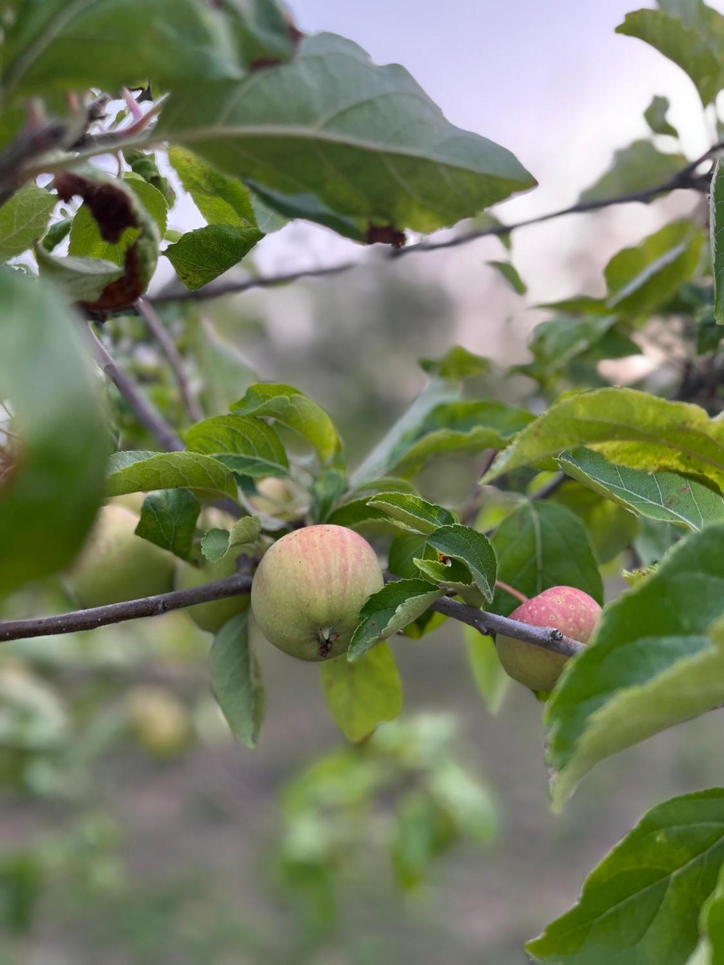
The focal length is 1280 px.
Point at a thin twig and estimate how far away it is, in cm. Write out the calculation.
Pixel: (502, 625)
Endpoints: (0, 625), (584, 644)
Apparent span = √((584 − 0)² + (644 − 625)²) = 584 px
True span ≈ 18.0 cm
Distance = focal length × true span / apparent span = 1280 × 18.0 / 584 = 39.5 cm
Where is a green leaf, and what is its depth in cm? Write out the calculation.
Pixel: (344, 138)
Endpoints: (171, 97), (533, 184)
Apparent span = √((533 − 171)² + (184 − 97)²) = 372 px
True span ≈ 10.0 cm
Distance = focal length × true span / apparent span = 1280 × 10.0 / 372 = 34.4 cm
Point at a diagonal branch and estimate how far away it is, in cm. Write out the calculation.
Pixel: (133, 394)
Endpoints: (82, 326), (176, 450)
Apparent span = √((176 − 82)² + (450 − 326)²) = 156 px
True span ≈ 7.2 cm
Distance = focal length × true span / apparent span = 1280 × 7.2 / 156 = 59.1 cm
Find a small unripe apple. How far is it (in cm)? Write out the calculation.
Pixel: (313, 589)
Endpoints: (279, 648), (351, 530)
Apparent span = √((351 − 279)² + (648 − 530)²) = 138 px
True span ≈ 4.5 cm
Distance = focal length × true span / apparent span = 1280 × 4.5 / 138 = 41.7 cm
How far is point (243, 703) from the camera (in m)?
0.475
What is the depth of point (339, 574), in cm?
41.4
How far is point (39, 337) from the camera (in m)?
0.277
